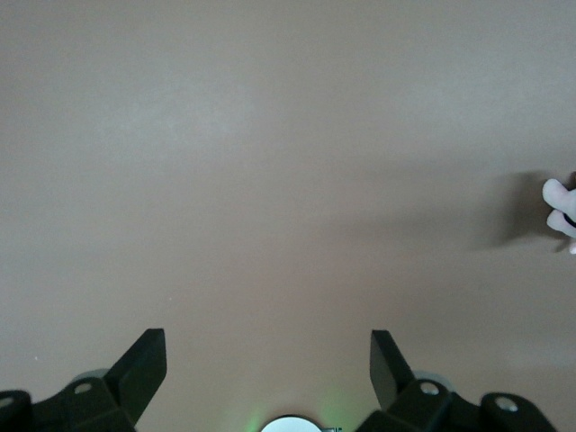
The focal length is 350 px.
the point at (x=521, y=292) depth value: 25.4in
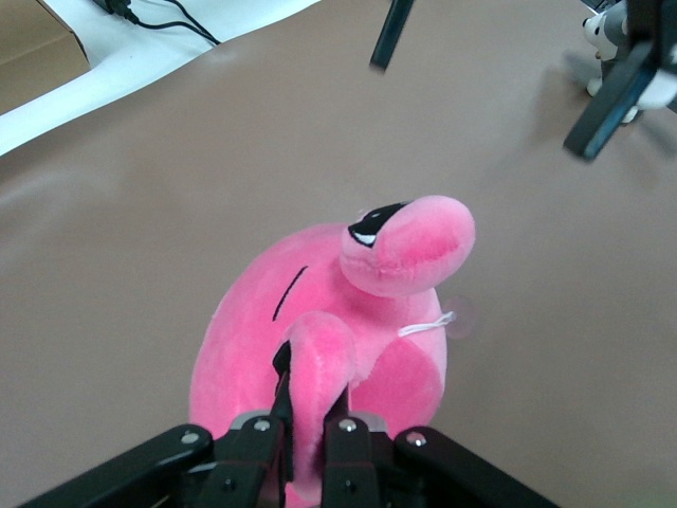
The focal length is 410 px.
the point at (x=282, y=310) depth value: 9.3in
